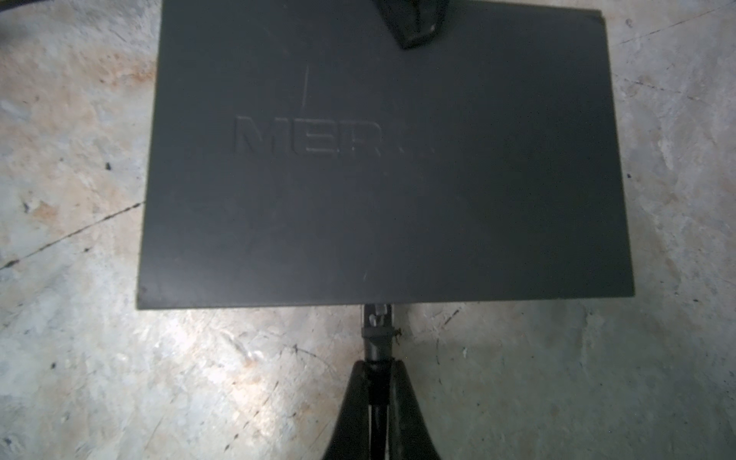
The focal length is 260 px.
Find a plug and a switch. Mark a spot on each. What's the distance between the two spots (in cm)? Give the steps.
Plug: at (378, 319), depth ≈ 8.9 cm
Switch: at (382, 159), depth ≈ 9.1 cm
Gap in the image plane ≈ 5.2 cm
Depth gap = 9.1 − 8.9 = 0.2 cm
Distance = √(gap in the image plane² + depth gap²) = √(5.2² + 0.2²) = 5.2 cm
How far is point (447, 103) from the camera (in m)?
0.095
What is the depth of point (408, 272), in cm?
8.7
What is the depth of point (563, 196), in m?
0.096
